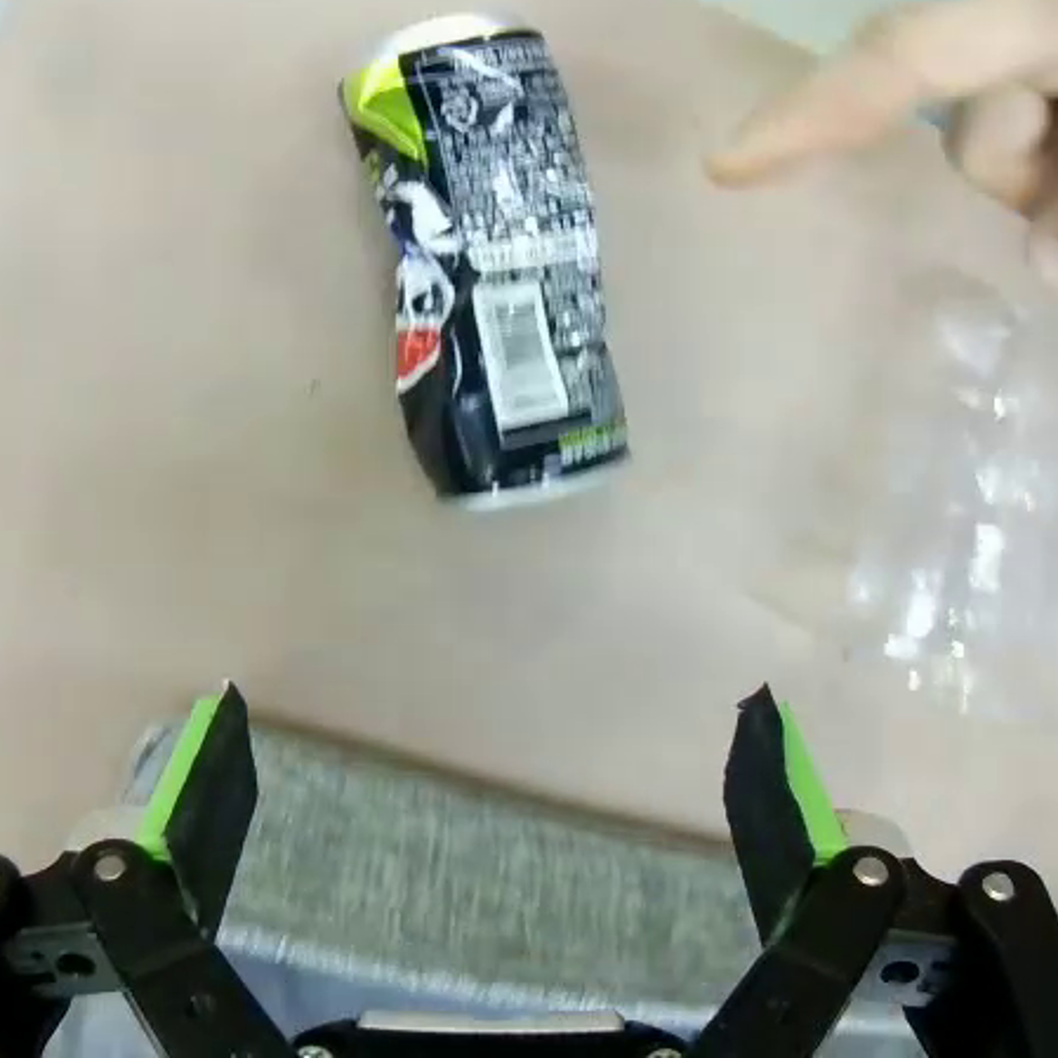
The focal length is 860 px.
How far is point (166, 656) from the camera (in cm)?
24.8
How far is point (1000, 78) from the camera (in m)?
0.13
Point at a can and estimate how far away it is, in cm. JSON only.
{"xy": [460, 114], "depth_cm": 17.8}
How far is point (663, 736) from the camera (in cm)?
26.5
